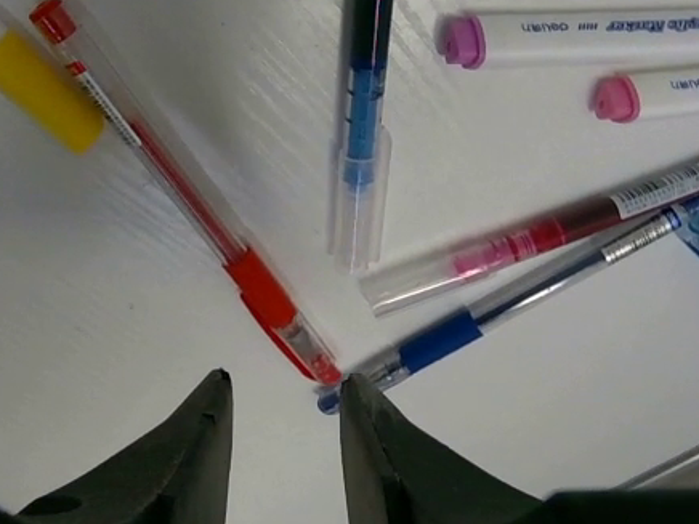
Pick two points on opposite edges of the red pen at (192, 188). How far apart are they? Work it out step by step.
Actual size ~ 1.1 cm
Opposite edges: (175, 202), (207, 178)
Apparent size = sqrt((207 - 175)**2 + (202 - 178)**2) = 40 px
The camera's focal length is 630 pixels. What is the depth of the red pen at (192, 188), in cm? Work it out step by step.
Distance = focal length * actual size / apparent size = 630 * 1.1 / 40 = 17.3 cm
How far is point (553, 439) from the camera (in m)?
0.285
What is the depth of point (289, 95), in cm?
16.5
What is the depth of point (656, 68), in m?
0.171
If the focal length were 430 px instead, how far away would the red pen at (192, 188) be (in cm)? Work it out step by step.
Distance = focal length * actual size / apparent size = 430 * 1.1 / 40 = 11.8 cm
